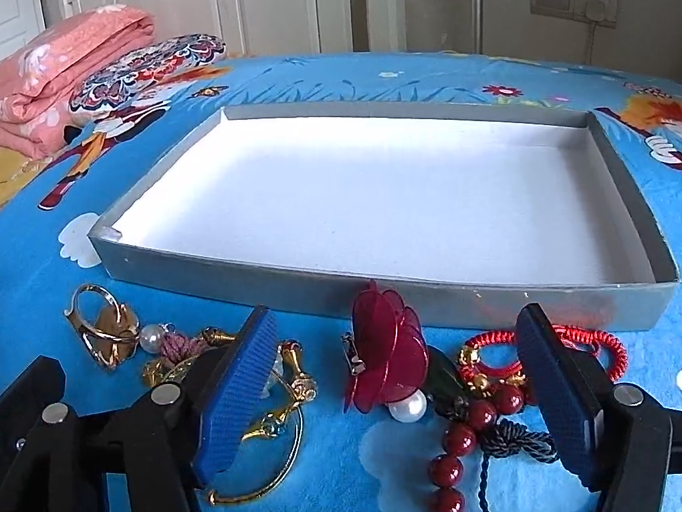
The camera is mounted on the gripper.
camera to the red flower clip distance pls
Roughly is fine. Don't use digits.
Twelve centimetres.
